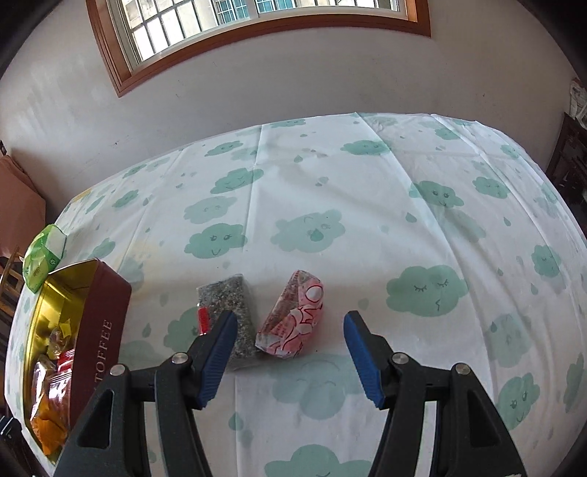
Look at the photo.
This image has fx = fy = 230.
Side to side, the width of the pink-wrapped snack is about 2.6 centimetres.
The camera is separated from the pink-wrapped snack by 12.1 centimetres.
In this photo, of the grey packet and the table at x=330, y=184, the one closer to the camera is the grey packet.
At its longest, the pink-wrapped snack measures roughly 5.2 centimetres.
